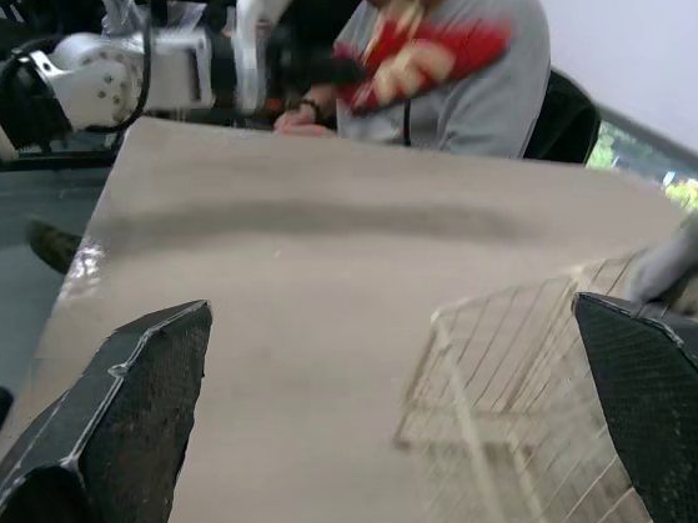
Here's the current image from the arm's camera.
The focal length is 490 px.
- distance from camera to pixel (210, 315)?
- roughly 0.099 m
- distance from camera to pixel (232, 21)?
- roughly 0.422 m
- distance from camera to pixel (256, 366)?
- roughly 0.323 m
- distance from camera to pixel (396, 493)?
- roughly 0.266 m
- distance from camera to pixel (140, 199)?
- roughly 0.465 m
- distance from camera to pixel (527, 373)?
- roughly 0.280 m
